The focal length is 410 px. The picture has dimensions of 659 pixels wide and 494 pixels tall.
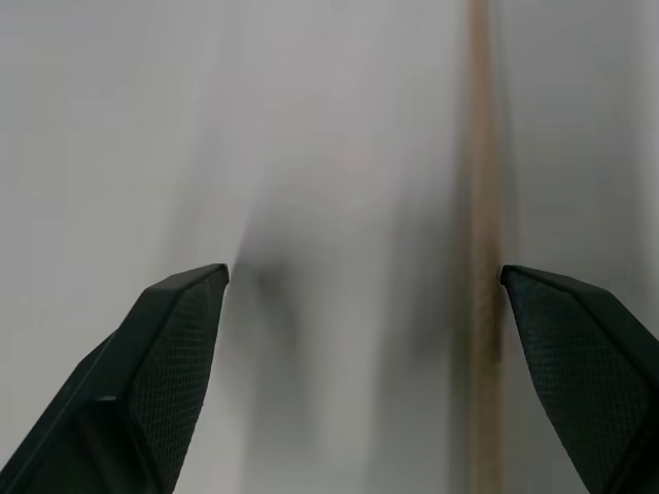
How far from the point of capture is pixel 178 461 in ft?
0.232

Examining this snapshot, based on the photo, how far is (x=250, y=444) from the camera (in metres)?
0.096

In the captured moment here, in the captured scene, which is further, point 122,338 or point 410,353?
point 410,353

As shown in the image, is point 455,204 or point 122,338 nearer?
point 122,338

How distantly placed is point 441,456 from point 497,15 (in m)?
0.130

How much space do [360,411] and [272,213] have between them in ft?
0.182

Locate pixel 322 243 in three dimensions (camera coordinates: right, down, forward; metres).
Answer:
(-0.002, -0.001, 0.108)

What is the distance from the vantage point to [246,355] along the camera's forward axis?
0.335 ft

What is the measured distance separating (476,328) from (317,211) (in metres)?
0.050

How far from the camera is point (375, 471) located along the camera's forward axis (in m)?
0.092

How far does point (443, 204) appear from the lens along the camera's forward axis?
108 mm

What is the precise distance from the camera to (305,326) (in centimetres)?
10.3

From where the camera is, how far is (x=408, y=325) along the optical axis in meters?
0.100

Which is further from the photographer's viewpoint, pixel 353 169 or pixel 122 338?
pixel 353 169

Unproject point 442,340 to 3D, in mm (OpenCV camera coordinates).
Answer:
(27, 22, 98)

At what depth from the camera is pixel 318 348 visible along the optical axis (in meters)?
0.101

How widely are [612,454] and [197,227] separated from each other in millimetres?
101

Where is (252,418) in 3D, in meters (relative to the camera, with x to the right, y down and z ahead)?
(-0.019, 0.041, 0.097)

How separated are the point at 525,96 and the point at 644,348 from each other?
84 mm

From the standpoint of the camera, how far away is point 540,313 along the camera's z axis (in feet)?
0.275

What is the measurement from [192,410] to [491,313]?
0.232 ft
